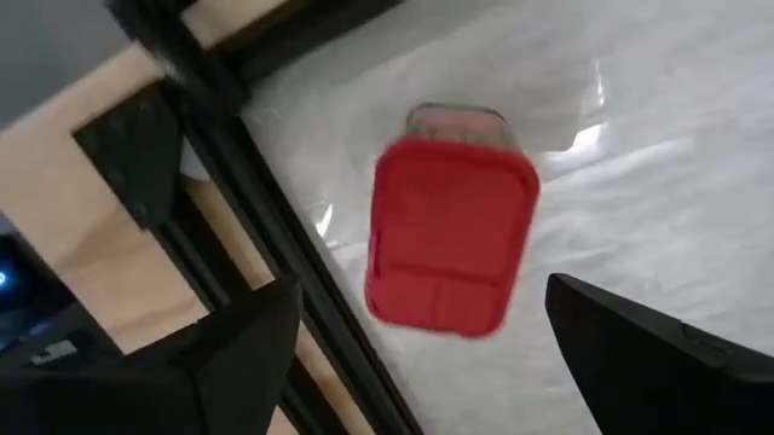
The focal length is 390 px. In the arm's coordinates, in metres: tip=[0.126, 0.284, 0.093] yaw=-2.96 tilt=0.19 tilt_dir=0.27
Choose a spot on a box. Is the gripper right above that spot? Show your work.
Box: pixel (450, 232)
Spot straight below the gripper: (431, 266)
Gap right in the picture ≈ 0.005 m
Gap up in the picture ≈ 0.012 m
Picture right, in the arm's axes = (cos(yaw), sin(yaw)) = (cos(-2.96), sin(-2.96)) = (-0.984, -0.181)
Picture up, in the arm's axes = (-sin(yaw), cos(yaw)) = (0.181, -0.984)
Move = gap right × picture right + gap up × picture up = 0.005 × (-0.984, -0.181) + 0.012 × (0.181, -0.984) = (-0.003, -0.013) m
New position = tip + move = (0.126, 0.284) + (-0.003, -0.013) = (0.123, 0.271) m
Distance to move = √((-0.003)² + (-0.013)²) = 0.013 m
Lined up (within 0.02 m)? 0.013 < 0.02, so yes
